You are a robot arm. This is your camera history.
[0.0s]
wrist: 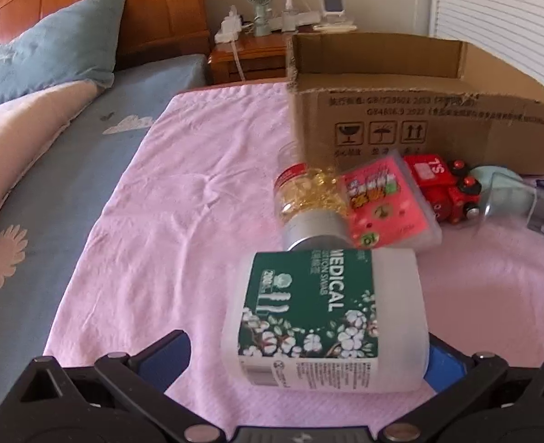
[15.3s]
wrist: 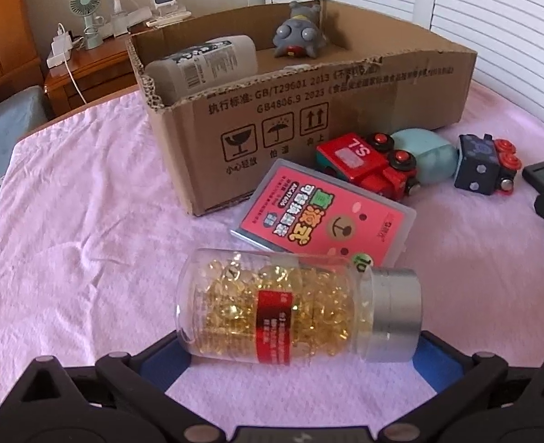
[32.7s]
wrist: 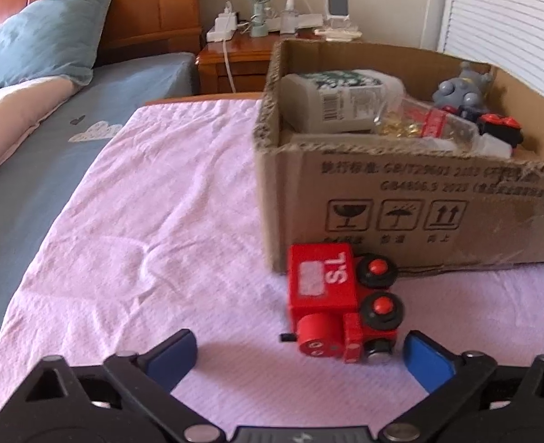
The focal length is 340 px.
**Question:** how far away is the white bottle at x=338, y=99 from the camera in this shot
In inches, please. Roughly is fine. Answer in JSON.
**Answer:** {"answer_in": 9}

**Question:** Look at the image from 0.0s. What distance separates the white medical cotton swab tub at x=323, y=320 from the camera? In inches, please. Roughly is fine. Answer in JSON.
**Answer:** {"answer_in": 5}

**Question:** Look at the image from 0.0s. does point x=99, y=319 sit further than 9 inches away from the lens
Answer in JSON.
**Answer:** {"answer": false}

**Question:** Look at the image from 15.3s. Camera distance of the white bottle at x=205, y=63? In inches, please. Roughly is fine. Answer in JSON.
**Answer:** {"answer_in": 10}

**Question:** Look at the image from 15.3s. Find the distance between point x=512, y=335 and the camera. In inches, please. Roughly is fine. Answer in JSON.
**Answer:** {"answer_in": 5}

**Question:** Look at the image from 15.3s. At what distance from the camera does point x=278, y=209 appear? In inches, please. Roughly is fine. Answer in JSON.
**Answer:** {"answer_in": 7}

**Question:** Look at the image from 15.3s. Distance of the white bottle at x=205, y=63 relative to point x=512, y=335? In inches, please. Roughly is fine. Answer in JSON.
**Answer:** {"answer_in": 11}

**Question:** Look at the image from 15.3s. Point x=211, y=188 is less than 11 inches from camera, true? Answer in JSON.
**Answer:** {"answer": true}

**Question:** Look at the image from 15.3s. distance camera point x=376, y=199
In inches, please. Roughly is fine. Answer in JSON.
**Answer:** {"answer_in": 7}

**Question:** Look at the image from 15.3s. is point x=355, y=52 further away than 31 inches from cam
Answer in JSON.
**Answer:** {"answer": false}

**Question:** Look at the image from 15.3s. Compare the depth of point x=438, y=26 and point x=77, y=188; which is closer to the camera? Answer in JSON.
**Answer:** {"answer": "point x=77, y=188"}

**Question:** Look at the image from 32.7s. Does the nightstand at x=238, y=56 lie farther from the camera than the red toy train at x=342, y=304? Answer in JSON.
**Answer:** {"answer": true}

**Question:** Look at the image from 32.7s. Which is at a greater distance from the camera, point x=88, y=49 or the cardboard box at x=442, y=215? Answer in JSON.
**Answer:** {"answer": "point x=88, y=49"}

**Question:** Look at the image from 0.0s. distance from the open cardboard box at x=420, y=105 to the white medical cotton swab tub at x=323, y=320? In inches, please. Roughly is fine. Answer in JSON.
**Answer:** {"answer_in": 7}

